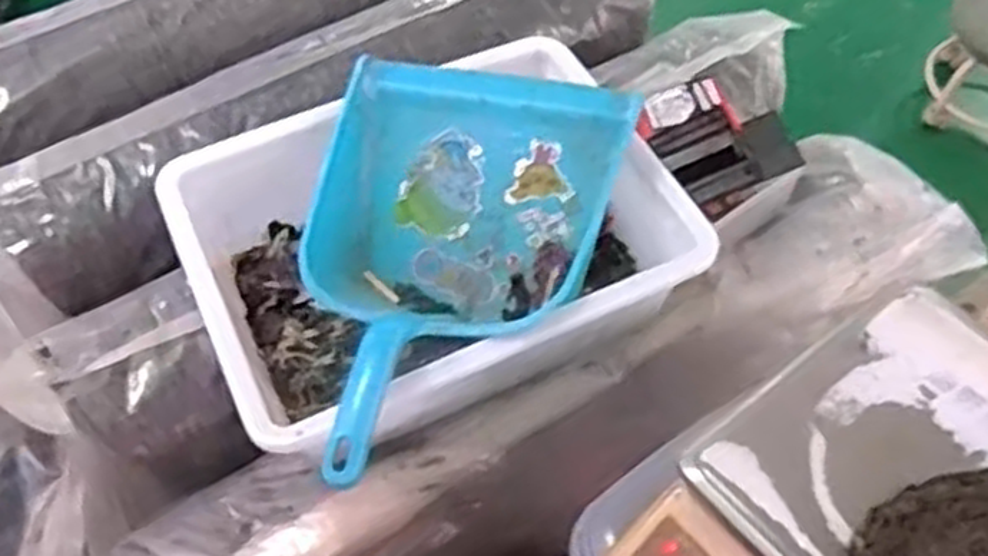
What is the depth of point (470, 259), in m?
0.66
